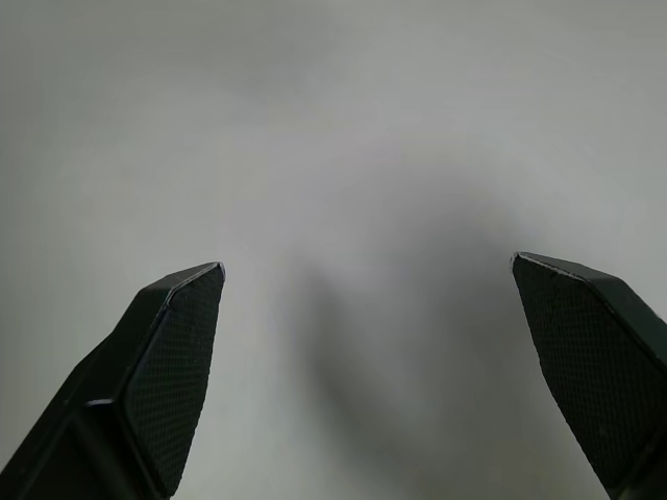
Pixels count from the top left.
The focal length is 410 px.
**Tell me if the spot at pixel <186, 420> is nearer to the camera than 10 centimeters. Answer yes or no.**
yes

**Tell me if the spot at pixel <275, 427> is nearer to the camera than 22 centimeters. Answer yes or no.**
yes

**Tell me if the spot at pixel <299, 471> is nearer to the camera than 29 centimeters. Answer yes or no.**
yes

**Tell me if the spot at pixel <161, 368> is nearer to the camera than 3 centimeters. Answer yes or no.**
no

**Tell me if the spot at pixel <152, 316> is nearer to the camera than 11 centimeters. Answer yes or no.**
yes

**Tell me if the spot at pixel <353, 439> is nearer to the camera than 19 centimeters. Answer yes or no.**
yes

**how far away is the spot at pixel <275, 427> from the spot at pixel <380, 469>
Round it.**
Straight line: 4 centimeters.

**Please tell me the depth of the spot at pixel <380, 469> as seen from the camera. Round it.**
I'd estimate 13 centimeters.

